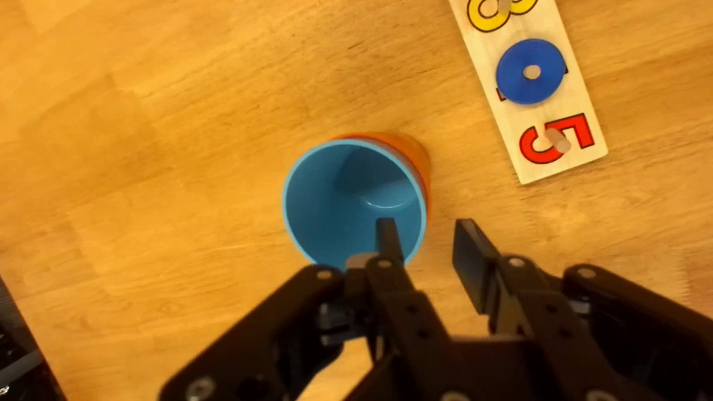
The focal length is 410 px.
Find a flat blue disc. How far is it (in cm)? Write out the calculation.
Pixel: (528, 89)
Endpoints: (507, 49), (552, 94)
Size in pixels = √((552 - 507)² + (94 - 49)²) = 64 px
True size ≈ 3.8 cm
Distance = focal length · true size / size in pixels = 410 · 3.8 / 64 = 24.3 cm
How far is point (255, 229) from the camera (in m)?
0.362
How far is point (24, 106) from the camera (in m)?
0.402
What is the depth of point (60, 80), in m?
0.379
